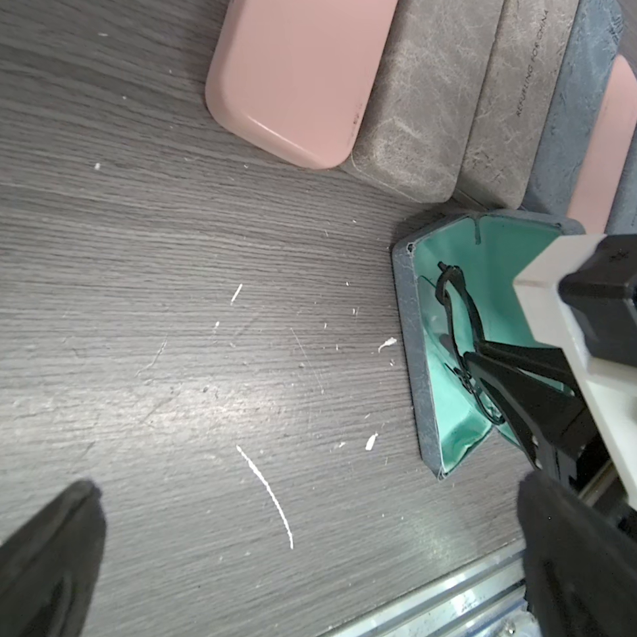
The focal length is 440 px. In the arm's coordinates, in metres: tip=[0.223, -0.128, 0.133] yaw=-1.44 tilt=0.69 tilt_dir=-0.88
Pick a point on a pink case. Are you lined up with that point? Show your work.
Pink case: pixel (308, 18)
Going straight down, the gripper lands at: (146, 353)
Gap right in the image ≈ 0.060 m
Gap up in the image ≈ 0.130 m
Image right, in the arm's axes = (cos(yaw), sin(yaw)) = (cos(-1.44), sin(-1.44)) = (0.130, -0.991)
Image up, in the arm's axes = (-sin(yaw), cos(yaw)) = (0.991, 0.130)
Move = gap right × image right + gap up × image up = 0.060 × (0.130, -0.991) + 0.130 × (0.991, 0.130) = (0.137, -0.043) m
Target = tip + move = (0.223, -0.128) + (0.137, -0.043) = (0.360, -0.171) m
Length of the move = √(0.137² + (-0.043)²) = 0.144 m
Lined up (within 0.02 m)? 0.144 ≥ 0.02, so no
